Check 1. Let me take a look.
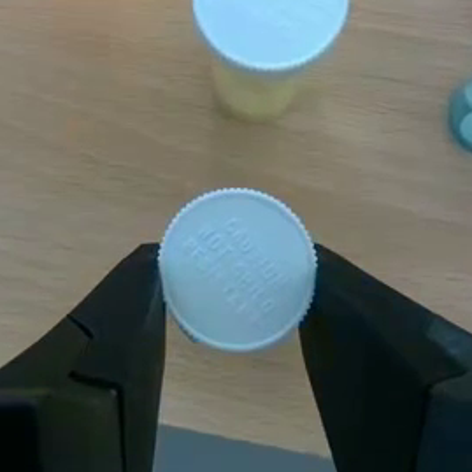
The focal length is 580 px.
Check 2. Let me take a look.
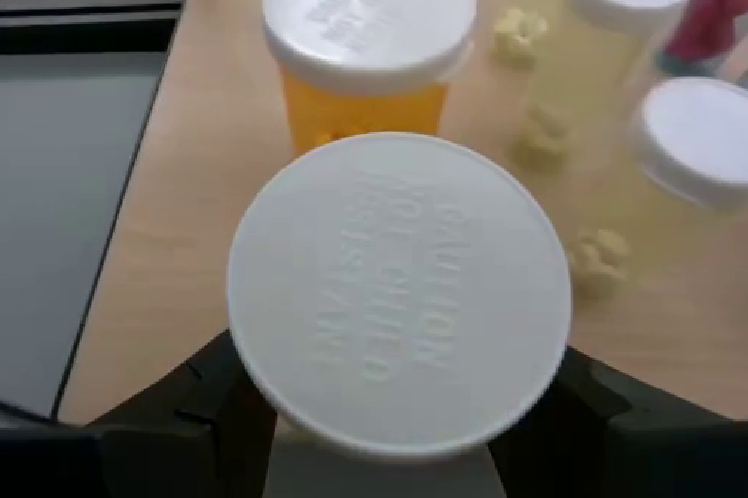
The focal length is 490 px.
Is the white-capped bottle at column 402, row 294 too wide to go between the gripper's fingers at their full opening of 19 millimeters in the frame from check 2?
yes
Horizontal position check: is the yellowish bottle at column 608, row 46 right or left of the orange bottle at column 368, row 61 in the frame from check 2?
right
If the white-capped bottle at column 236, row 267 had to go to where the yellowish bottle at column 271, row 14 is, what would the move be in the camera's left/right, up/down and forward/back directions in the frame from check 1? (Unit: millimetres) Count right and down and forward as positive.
(6, -42, 3)
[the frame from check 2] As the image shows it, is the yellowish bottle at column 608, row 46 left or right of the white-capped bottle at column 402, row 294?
right
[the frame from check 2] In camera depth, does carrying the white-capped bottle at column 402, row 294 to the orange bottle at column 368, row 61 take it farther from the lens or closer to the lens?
farther
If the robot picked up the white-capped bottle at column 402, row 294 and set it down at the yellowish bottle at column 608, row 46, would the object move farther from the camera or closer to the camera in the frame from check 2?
farther
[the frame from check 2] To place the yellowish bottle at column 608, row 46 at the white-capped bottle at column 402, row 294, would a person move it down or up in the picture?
down
